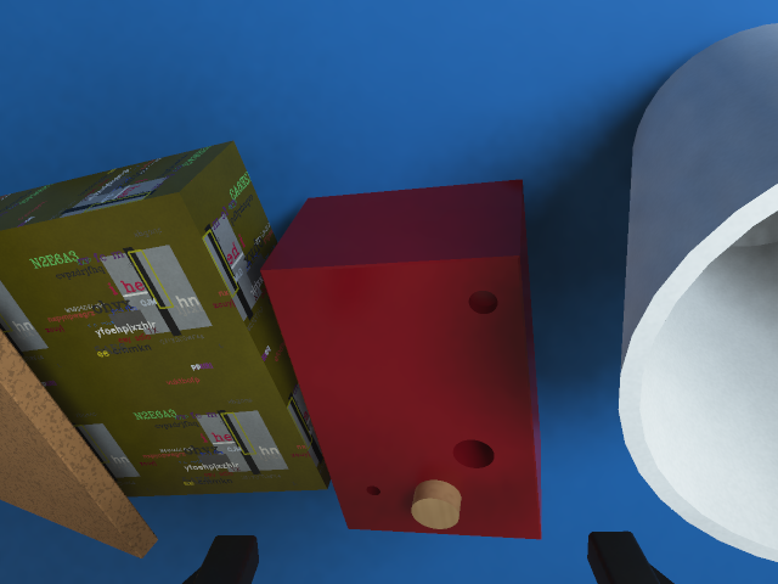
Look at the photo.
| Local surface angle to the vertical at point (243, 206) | 0° |
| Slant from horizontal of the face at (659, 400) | 82° |
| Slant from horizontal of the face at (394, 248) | 90° |
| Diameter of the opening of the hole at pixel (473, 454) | 0.5 inches |
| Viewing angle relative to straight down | 36° |
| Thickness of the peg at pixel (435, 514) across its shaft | 0.6 inches |
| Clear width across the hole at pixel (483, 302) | 0.3 inches |
